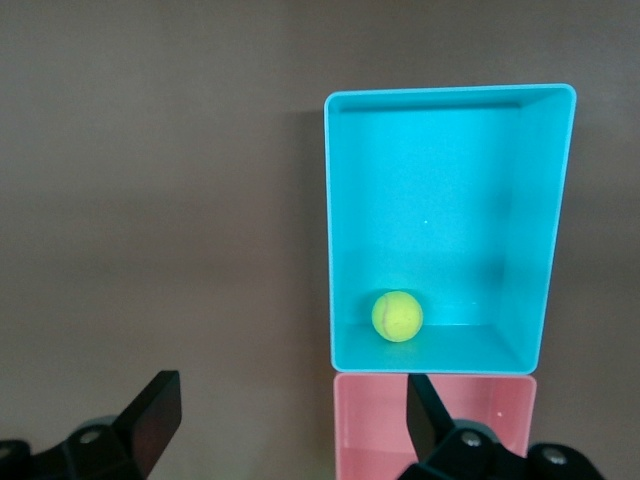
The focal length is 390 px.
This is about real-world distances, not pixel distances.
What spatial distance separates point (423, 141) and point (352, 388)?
36.9 centimetres

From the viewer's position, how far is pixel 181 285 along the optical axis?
0.559 meters

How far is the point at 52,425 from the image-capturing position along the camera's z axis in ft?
2.140

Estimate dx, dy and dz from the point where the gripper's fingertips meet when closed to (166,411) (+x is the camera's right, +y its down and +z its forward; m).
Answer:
(-0.045, 0.001, -0.026)

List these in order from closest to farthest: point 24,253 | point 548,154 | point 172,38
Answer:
point 548,154 → point 172,38 → point 24,253

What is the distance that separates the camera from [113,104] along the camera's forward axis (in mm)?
491

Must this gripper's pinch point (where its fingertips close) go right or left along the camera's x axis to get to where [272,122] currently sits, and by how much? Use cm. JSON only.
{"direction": "left", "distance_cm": 5.2}

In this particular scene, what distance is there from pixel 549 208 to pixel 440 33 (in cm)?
23.1

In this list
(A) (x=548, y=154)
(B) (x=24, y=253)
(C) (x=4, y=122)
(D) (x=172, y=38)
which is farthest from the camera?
(B) (x=24, y=253)

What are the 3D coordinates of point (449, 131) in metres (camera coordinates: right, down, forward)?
(0.154, -0.134, 0.469)

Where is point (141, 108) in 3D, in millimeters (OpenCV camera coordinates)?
(-231, -170, 490)

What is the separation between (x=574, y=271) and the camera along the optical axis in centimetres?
50.7

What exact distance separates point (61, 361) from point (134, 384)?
0.122 metres

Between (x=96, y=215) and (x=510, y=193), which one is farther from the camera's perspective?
(x=96, y=215)

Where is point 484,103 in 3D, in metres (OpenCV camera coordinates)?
(0.187, -0.160, 0.444)

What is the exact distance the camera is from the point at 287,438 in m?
0.624

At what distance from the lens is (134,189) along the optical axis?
52.2 centimetres

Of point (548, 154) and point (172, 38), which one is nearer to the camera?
point (548, 154)

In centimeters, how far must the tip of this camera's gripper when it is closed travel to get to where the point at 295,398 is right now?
47.5

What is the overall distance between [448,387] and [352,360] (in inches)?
7.43

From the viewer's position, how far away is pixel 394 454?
0.617 metres

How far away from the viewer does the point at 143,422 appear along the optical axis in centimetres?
11.9

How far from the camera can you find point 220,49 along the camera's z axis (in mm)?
463

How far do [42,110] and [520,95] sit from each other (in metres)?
0.579

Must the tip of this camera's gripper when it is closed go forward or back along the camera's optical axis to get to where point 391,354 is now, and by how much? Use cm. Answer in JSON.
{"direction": "forward", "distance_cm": 32.8}

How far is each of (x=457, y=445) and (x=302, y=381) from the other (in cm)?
51.9

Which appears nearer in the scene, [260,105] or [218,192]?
[260,105]
